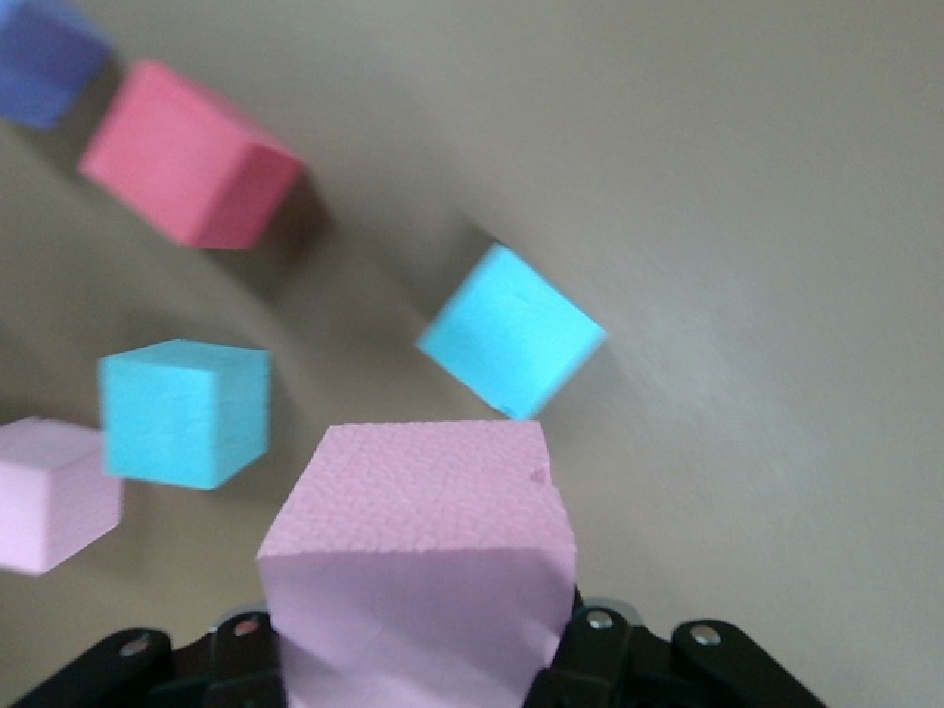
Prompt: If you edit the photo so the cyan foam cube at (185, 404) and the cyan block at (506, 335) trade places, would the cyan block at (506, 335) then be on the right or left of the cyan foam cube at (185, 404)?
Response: left

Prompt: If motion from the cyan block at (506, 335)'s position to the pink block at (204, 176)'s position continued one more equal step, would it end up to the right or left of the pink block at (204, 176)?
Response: left

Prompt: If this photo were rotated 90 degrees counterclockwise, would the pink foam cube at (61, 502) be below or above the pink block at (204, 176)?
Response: below

